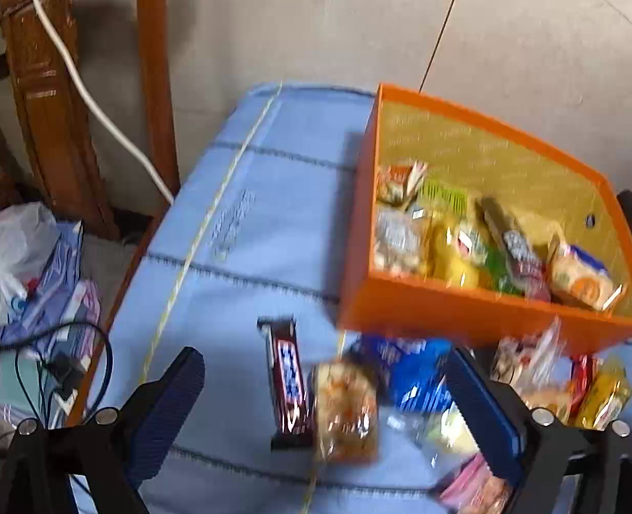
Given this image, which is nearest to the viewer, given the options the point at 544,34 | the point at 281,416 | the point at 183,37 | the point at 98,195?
the point at 281,416

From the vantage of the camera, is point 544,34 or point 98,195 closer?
point 544,34

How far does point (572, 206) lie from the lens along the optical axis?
0.341m

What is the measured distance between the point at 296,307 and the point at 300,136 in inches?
8.89

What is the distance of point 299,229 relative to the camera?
0.318 metres

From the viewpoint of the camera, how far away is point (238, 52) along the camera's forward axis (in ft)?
1.308

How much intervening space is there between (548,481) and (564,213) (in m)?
0.462

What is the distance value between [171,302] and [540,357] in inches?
12.23

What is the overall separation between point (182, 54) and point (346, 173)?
1.141 feet

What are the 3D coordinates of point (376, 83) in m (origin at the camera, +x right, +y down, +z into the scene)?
(0.086, -0.253, 0.405)

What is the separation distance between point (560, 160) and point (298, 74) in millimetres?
382

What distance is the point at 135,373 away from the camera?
0.757ft

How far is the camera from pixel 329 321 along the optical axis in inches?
10.82

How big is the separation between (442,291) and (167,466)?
0.815ft

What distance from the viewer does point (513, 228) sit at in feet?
0.974

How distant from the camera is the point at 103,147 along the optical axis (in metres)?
0.633

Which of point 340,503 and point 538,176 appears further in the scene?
point 538,176

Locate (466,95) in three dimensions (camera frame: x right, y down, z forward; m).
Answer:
(0.213, -0.235, 0.376)

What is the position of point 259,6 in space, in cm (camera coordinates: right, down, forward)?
(-8.0, -34.2, 32.7)

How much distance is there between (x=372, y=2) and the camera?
0.976 ft

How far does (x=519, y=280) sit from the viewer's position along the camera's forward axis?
25.5 centimetres

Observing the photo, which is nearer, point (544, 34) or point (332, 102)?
point (544, 34)

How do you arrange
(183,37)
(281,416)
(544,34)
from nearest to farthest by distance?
(281,416) → (544,34) → (183,37)
